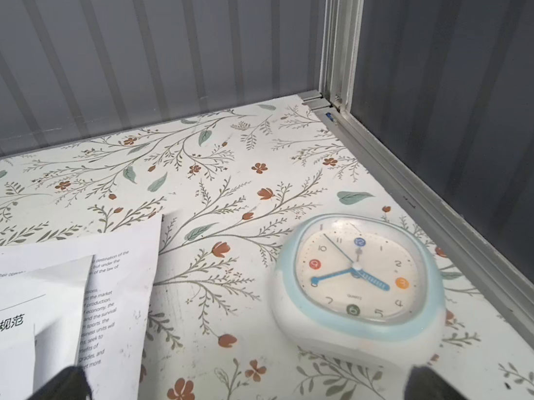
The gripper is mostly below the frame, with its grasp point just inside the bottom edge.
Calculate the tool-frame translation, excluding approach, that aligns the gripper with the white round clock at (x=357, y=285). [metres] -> right by 0.070, down by 0.050
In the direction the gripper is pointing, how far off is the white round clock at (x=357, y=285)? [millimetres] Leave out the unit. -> 97
